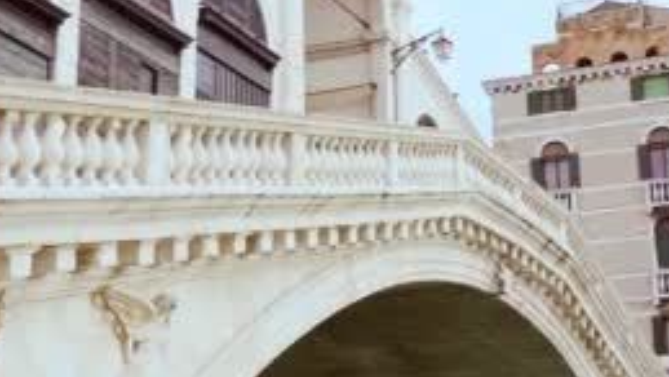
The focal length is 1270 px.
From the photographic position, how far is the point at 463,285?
13990mm

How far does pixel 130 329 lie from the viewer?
7.49 metres

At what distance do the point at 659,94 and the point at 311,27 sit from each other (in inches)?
682

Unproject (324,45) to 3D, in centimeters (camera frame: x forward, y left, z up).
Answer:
(1679, 14, 190)

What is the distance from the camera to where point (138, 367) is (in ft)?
25.0

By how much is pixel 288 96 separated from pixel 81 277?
22.9ft

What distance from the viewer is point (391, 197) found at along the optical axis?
36.3 feet

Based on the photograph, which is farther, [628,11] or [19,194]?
[628,11]

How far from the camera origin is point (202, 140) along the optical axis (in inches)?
321

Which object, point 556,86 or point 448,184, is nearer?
point 448,184

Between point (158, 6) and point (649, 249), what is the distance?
22045 mm

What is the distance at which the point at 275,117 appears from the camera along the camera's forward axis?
9.00 m

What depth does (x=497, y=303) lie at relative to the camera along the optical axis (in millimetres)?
15504

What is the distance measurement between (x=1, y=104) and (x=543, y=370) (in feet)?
43.0

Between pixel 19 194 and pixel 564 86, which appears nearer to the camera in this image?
pixel 19 194

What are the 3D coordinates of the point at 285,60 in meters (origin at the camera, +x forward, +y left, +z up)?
(13.67, 0.53, 1.38)

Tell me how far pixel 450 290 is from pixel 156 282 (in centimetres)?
729

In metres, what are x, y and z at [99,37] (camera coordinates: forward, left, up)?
(10.46, 1.95, 1.26)

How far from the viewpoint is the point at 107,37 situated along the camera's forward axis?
34.8 ft

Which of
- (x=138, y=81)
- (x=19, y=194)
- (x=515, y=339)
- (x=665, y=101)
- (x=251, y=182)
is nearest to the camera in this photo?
(x=19, y=194)

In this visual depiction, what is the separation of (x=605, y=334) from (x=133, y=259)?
12.5 m

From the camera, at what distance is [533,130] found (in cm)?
3315

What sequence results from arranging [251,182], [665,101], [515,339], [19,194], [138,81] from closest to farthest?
[19,194], [251,182], [138,81], [515,339], [665,101]
